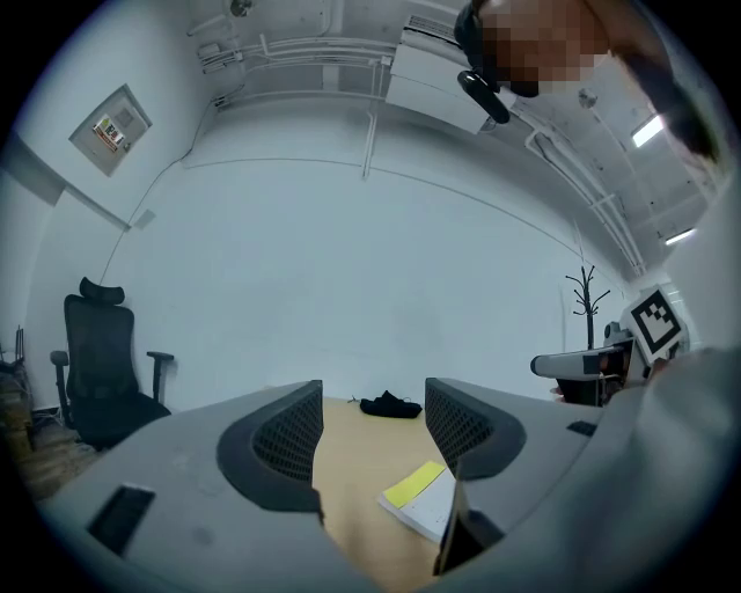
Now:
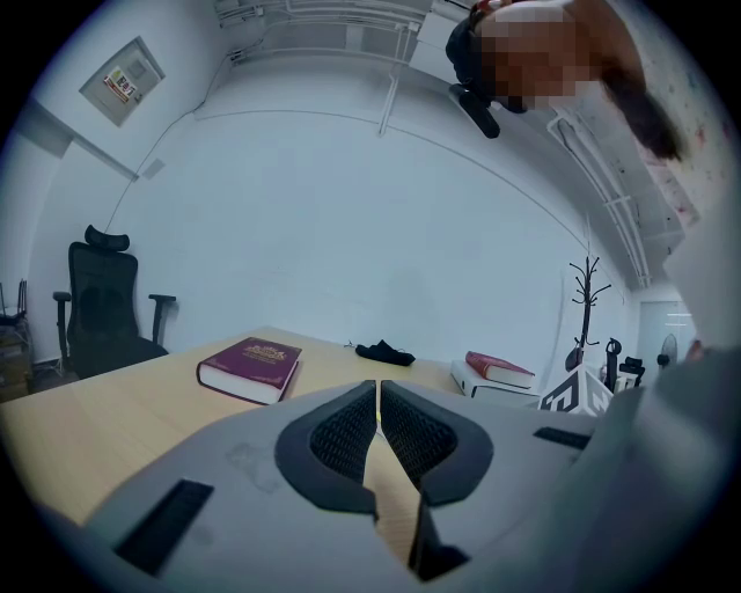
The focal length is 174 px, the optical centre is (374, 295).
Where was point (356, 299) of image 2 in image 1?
[355, 352]
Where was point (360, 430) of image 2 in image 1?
on the gripper
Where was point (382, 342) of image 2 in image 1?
[386, 393]
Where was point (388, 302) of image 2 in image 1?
[388, 352]
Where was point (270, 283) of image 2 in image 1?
[266, 342]
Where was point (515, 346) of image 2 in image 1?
[523, 372]
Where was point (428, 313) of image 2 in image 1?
[431, 356]
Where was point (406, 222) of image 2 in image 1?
[399, 267]
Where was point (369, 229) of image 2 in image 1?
[362, 279]
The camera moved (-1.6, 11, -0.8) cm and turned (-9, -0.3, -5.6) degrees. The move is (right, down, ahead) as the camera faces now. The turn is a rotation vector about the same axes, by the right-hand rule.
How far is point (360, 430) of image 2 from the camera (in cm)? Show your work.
In image 1: it moves with the camera, so can't triangulate
Estimated depth ≈ 8.2 cm
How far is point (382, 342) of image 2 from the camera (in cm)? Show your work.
In image 1: (386, 393)
Lens distortion: too large to triangulate
Estimated depth ≈ 82.7 cm
